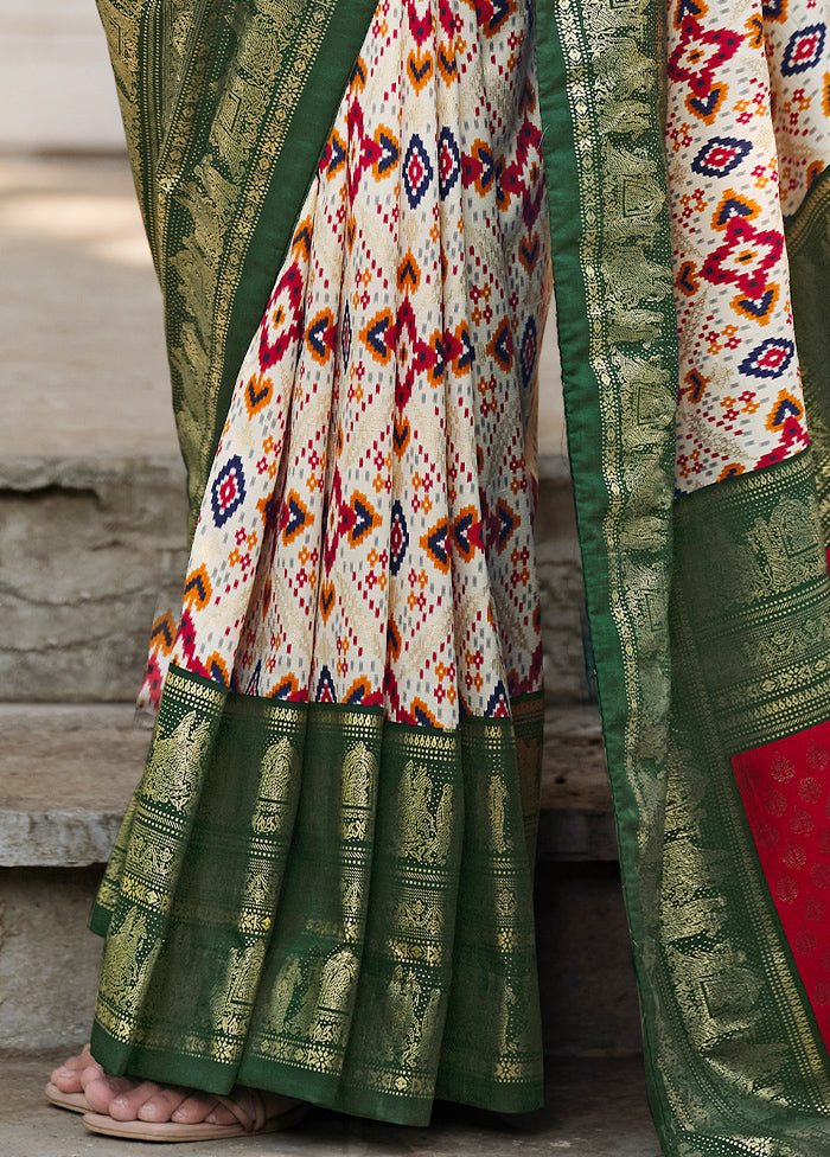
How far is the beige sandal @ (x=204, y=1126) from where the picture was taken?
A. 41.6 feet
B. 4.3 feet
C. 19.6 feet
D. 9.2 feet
B. 4.3 feet
